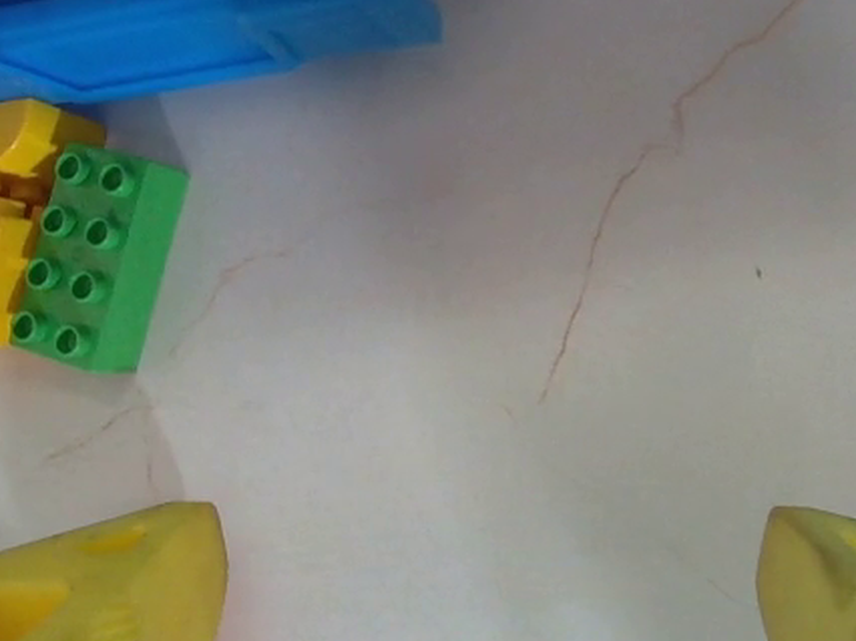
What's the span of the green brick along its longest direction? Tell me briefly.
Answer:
Measured along its longest side, the green brick is about 6.2 cm.
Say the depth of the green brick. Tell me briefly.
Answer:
The green brick has a depth from the camera of 22.8 cm.
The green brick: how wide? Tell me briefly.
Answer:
The green brick is approximately 3.7 cm in width.
